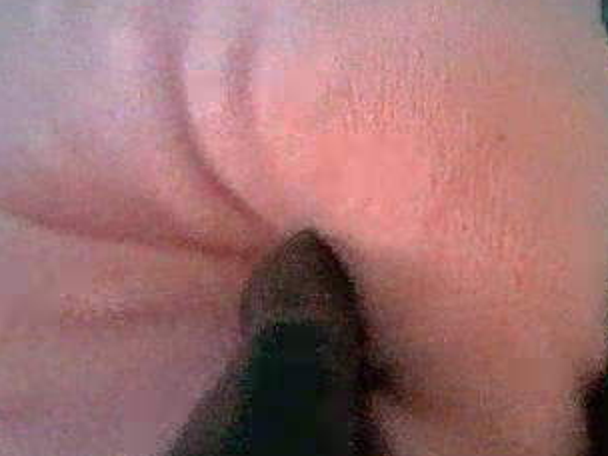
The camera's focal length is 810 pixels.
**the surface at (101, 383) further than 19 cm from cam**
No.

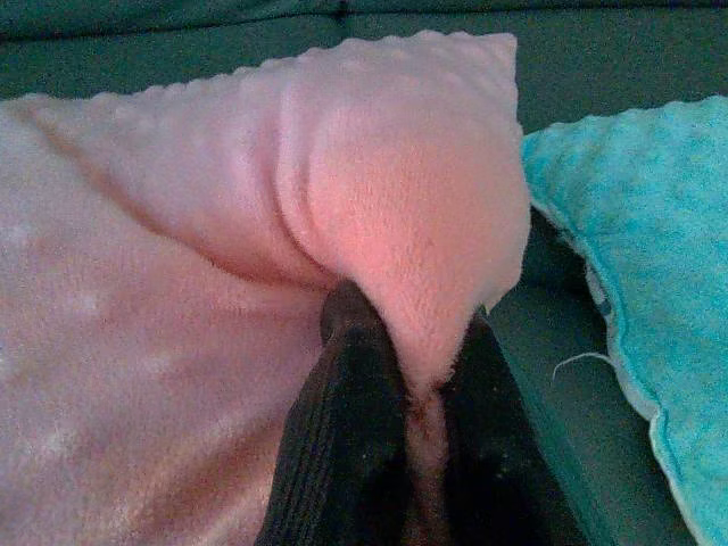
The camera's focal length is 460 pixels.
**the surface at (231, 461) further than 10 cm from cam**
No.

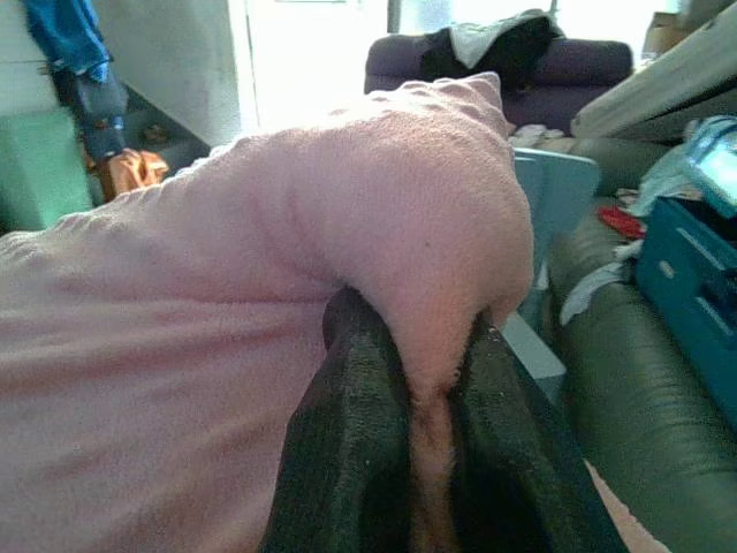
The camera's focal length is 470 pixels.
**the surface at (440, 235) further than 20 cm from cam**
No.

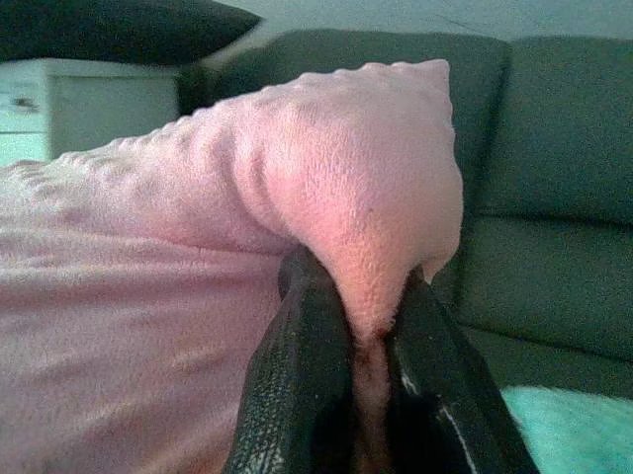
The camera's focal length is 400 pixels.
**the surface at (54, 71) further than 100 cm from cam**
No.

